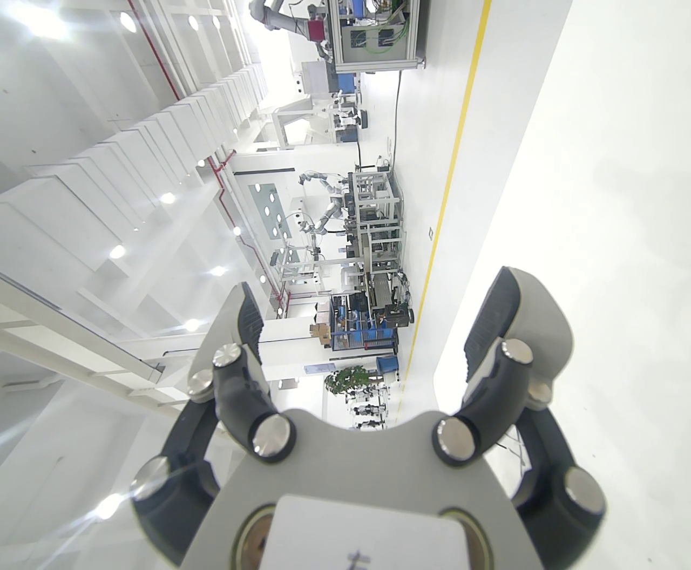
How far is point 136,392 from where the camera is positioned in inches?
185.09

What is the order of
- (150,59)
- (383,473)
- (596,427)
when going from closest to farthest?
(383,473)
(596,427)
(150,59)

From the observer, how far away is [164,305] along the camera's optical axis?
179.12 inches

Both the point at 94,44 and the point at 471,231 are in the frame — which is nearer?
the point at 471,231

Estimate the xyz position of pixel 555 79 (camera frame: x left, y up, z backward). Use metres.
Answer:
(-0.203, 0.201, -0.258)

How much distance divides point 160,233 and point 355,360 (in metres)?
4.854

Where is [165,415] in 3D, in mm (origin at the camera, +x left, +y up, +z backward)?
(4203, -3128, -5036)

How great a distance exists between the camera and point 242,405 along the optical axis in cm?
6.8

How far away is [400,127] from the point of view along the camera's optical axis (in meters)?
3.873

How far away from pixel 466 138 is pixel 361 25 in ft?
5.486

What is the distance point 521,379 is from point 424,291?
3379mm

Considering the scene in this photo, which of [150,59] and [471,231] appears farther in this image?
[150,59]

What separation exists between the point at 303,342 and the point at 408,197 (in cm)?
446.8

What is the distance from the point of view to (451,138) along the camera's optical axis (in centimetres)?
209.1

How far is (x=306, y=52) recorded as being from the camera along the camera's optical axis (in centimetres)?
521.9

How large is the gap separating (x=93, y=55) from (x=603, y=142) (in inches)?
193.73

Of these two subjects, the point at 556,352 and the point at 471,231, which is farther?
the point at 471,231

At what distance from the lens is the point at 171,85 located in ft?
12.299

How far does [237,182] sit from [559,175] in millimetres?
7054

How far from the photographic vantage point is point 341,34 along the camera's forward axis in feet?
7.751

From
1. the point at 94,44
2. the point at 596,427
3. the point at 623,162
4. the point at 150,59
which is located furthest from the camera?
the point at 150,59

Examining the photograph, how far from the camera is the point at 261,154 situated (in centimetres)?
575.3

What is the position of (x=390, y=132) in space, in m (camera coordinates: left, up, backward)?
(-0.434, 2.453, -4.387)
